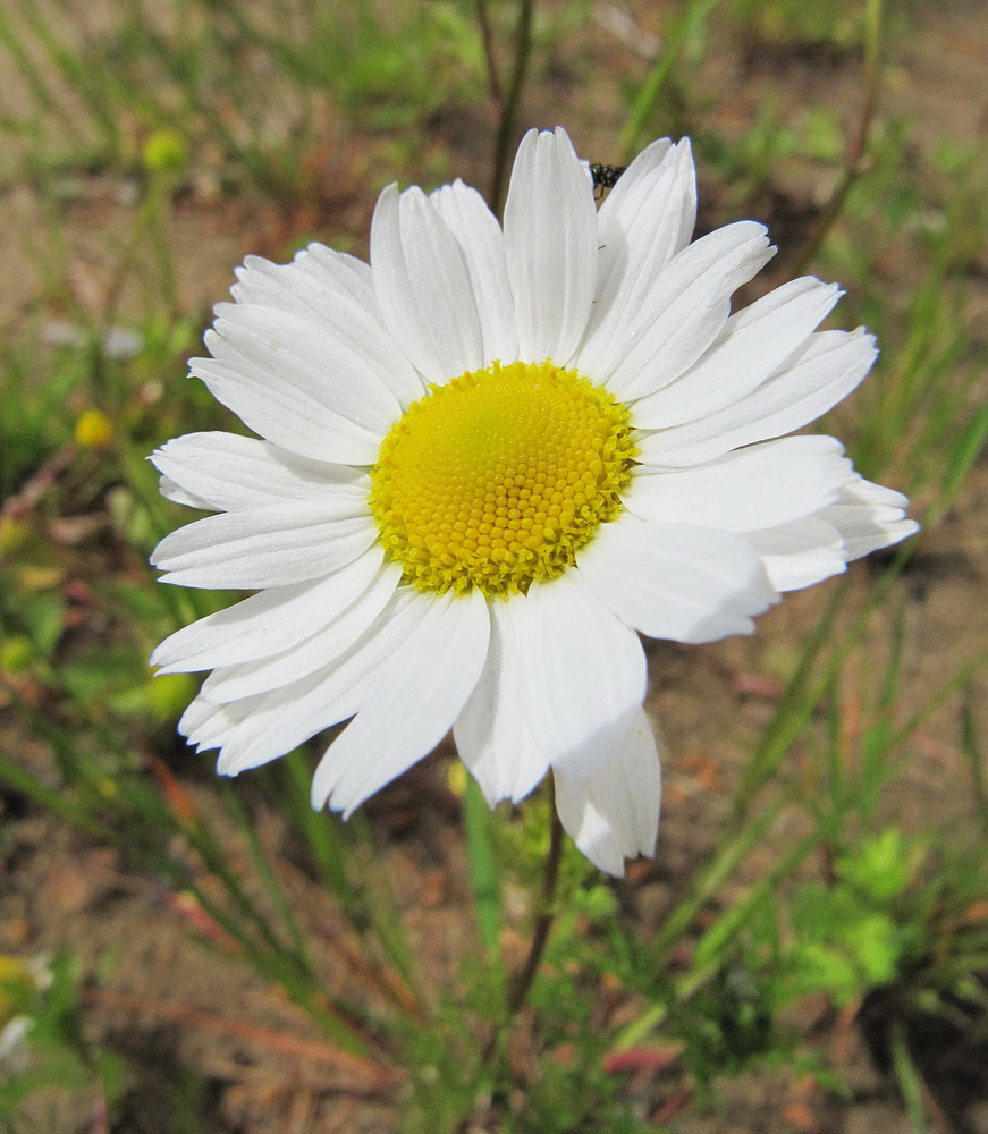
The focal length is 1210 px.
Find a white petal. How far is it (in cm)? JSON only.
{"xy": [770, 403], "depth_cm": 5.0}
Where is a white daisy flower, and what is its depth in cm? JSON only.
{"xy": [504, 487], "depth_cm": 5.4}
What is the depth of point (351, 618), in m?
0.054
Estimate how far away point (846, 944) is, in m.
0.072
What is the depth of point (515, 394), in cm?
5.6
